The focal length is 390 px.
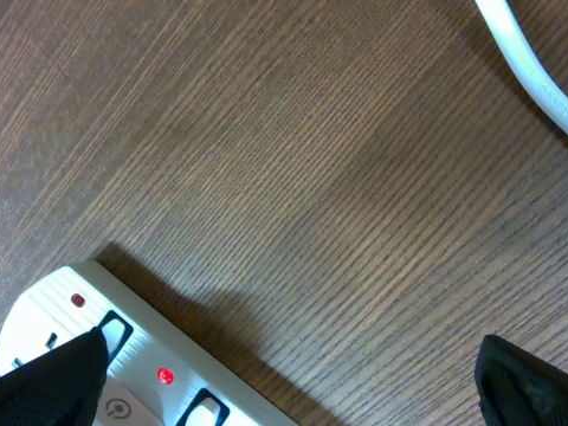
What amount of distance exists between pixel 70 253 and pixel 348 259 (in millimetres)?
144

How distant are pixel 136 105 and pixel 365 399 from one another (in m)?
0.166

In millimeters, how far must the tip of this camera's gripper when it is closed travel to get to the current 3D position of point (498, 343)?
48

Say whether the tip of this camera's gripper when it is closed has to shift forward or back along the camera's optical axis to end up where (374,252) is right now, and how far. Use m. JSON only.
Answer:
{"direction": "forward", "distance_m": 0.055}

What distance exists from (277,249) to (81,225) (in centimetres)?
10.7

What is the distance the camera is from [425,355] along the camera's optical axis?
0.476ft

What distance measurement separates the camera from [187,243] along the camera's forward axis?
17.7 cm

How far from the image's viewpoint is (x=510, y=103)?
0.438ft

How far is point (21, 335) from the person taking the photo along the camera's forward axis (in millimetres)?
179

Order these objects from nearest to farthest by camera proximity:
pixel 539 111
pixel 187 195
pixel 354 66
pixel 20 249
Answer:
pixel 539 111 → pixel 354 66 → pixel 187 195 → pixel 20 249

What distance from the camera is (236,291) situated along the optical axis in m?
0.170

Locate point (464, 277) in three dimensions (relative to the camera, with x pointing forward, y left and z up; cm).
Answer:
(14.0, -6.7, -2.4)

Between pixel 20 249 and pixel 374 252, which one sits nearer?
pixel 374 252

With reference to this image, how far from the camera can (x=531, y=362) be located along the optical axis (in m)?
0.075

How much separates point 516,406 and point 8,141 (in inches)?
9.97

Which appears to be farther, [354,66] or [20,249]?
[20,249]

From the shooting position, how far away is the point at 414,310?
0.146 meters

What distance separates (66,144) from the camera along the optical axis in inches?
7.83

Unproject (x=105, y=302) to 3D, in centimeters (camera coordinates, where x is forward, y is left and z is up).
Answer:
(17.2, 7.9, -4.0)

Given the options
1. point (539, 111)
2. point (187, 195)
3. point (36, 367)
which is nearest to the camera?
point (36, 367)

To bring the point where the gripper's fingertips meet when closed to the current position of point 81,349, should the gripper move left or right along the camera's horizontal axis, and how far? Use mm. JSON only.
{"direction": "left", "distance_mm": 46}

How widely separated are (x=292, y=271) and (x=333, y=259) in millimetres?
18

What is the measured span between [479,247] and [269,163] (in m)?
0.088

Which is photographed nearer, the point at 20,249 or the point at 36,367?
the point at 36,367

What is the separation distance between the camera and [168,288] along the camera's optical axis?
7.13 inches

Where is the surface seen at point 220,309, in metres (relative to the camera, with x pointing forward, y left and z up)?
(0.173, 0.028, -0.043)

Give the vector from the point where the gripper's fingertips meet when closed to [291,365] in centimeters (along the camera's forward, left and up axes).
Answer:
(6.8, -0.1, -3.0)
